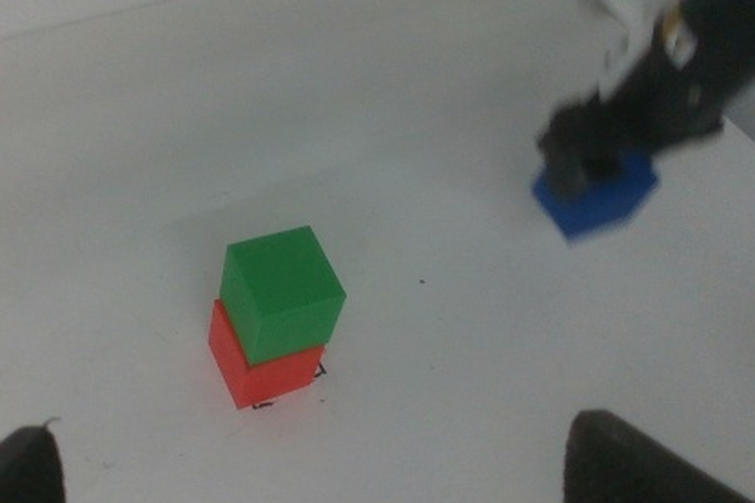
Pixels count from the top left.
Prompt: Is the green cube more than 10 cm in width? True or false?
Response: false

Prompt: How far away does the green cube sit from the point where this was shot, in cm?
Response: 41.5 cm

